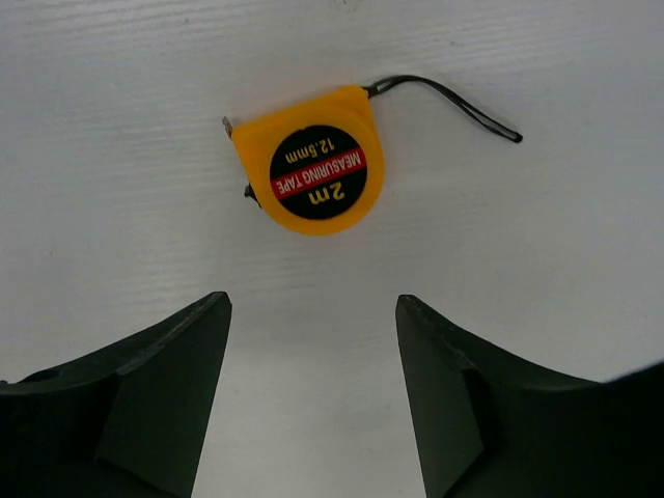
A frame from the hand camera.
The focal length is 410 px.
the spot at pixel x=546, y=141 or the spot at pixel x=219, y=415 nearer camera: spot at pixel x=546, y=141
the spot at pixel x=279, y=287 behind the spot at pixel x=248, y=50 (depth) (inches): 1.9
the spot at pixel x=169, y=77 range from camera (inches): 6.5
